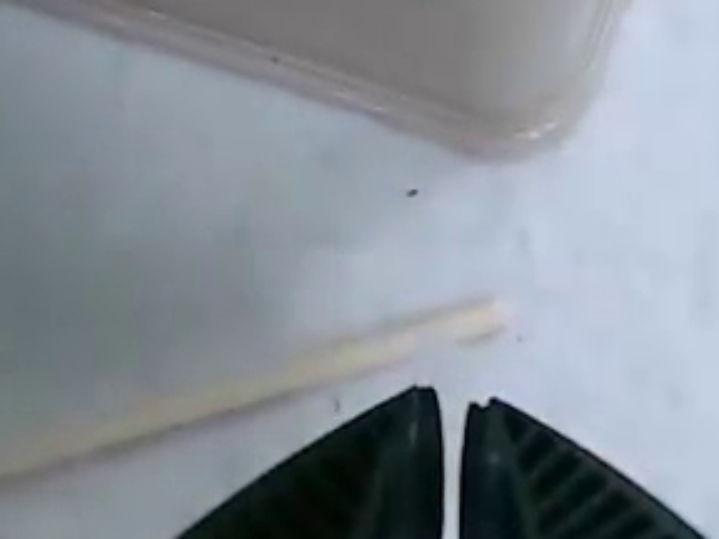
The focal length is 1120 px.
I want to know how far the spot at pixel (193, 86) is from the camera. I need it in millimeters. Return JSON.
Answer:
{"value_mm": 225}
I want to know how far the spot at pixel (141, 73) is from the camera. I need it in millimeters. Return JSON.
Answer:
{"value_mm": 227}
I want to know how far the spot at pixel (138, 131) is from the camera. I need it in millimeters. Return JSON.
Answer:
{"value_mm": 224}
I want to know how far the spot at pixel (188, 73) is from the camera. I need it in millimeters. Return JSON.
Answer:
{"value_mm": 226}
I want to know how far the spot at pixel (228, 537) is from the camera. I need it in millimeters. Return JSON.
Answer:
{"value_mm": 111}
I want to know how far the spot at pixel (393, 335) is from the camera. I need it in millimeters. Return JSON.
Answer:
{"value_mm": 202}
